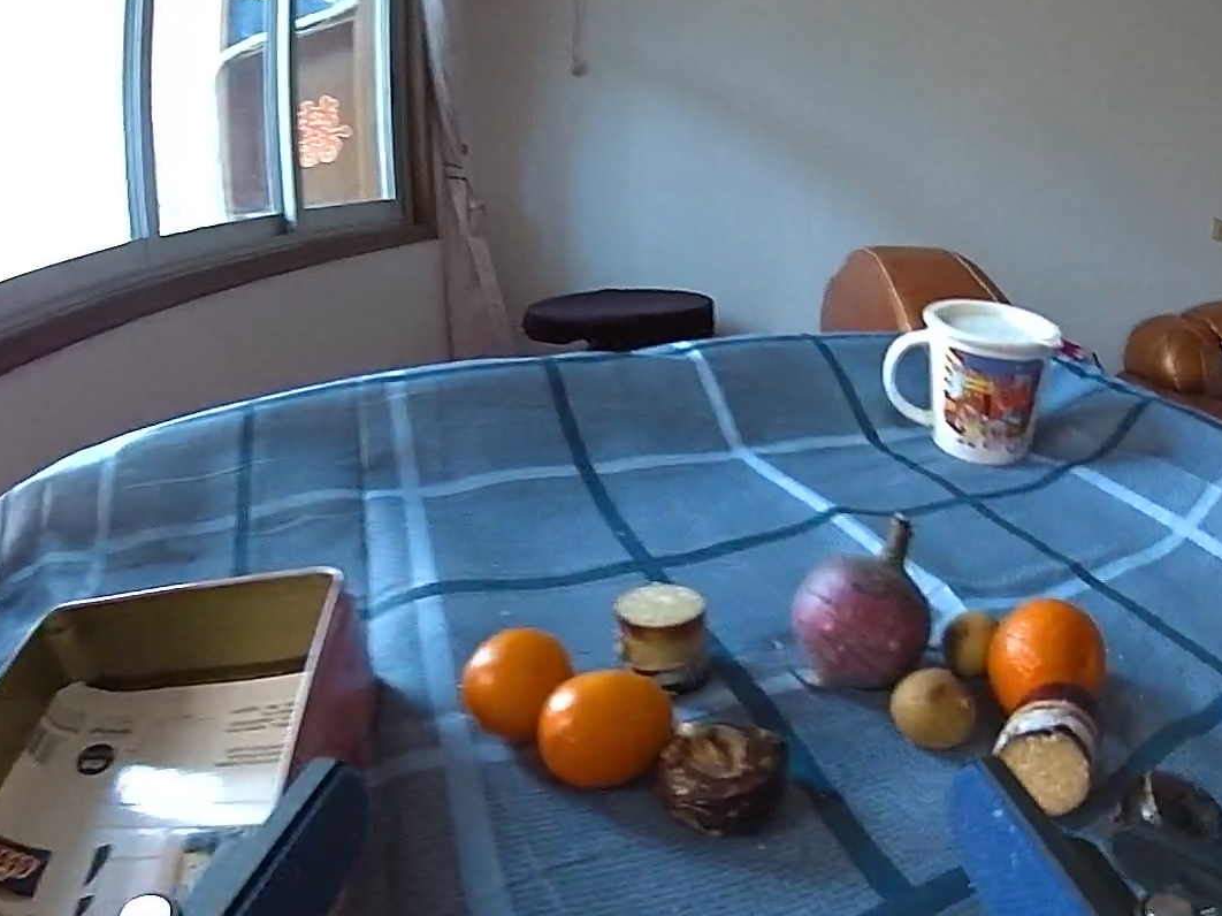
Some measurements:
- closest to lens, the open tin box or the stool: the open tin box
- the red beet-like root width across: 1.9 in
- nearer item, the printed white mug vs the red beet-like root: the red beet-like root
